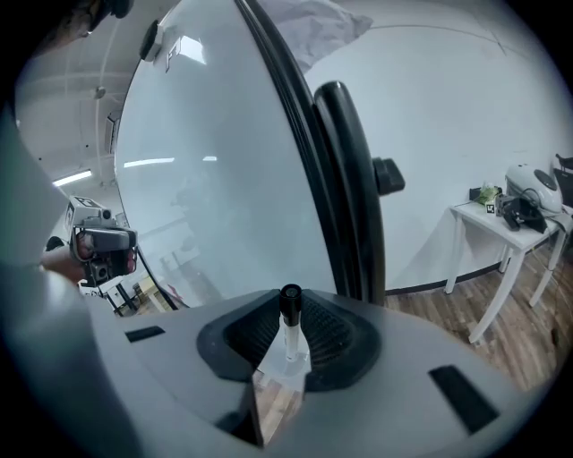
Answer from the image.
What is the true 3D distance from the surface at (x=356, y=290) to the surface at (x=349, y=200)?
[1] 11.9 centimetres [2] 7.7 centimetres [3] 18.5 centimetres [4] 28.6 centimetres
[2] 7.7 centimetres
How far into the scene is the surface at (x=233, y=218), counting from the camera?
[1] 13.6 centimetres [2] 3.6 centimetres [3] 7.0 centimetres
[1] 13.6 centimetres
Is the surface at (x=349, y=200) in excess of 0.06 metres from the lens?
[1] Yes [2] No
[1] Yes
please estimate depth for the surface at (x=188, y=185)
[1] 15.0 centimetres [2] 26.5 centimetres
[1] 15.0 centimetres
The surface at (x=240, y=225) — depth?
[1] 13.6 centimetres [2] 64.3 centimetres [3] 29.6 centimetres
[1] 13.6 centimetres
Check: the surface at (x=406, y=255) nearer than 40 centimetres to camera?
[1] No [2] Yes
[1] No
